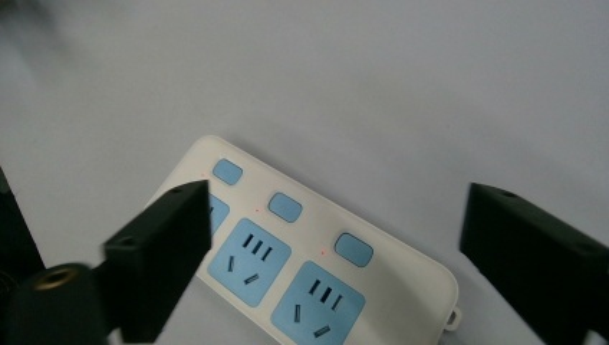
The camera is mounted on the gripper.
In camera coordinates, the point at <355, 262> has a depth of 6 inches.
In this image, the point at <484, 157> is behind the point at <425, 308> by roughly 2 inches.
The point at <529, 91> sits 8 inches from the camera.
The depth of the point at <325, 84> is 9 inches.
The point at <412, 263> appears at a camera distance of 6 inches.
